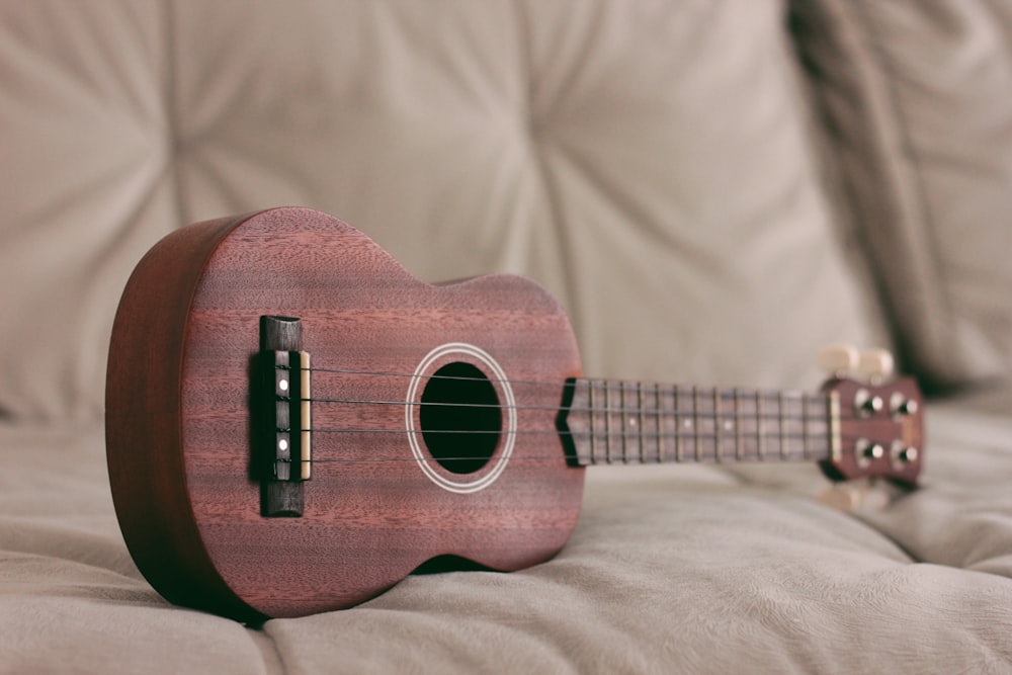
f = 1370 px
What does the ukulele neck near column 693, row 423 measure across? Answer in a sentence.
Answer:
That'd be about 42 millimetres.
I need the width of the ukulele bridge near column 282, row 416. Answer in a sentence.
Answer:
I'd estimate 25 millimetres.
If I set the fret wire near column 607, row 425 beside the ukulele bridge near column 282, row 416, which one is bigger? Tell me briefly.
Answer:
the ukulele bridge
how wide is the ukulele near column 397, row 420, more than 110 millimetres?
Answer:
Yep.
